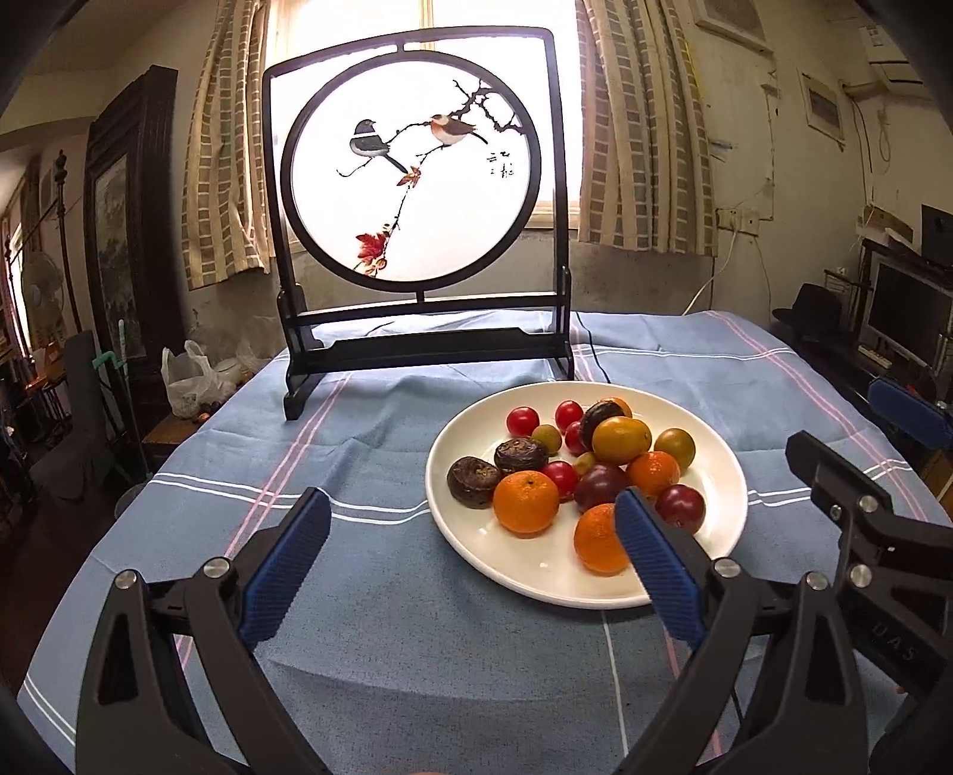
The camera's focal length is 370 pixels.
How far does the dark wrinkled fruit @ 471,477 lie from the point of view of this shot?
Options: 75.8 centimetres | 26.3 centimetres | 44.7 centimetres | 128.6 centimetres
26.3 centimetres
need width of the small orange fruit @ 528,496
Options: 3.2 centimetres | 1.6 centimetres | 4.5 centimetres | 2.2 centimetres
4.5 centimetres
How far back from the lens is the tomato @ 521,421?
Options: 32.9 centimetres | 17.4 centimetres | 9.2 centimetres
32.9 centimetres
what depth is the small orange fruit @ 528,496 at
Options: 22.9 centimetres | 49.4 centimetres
22.9 centimetres
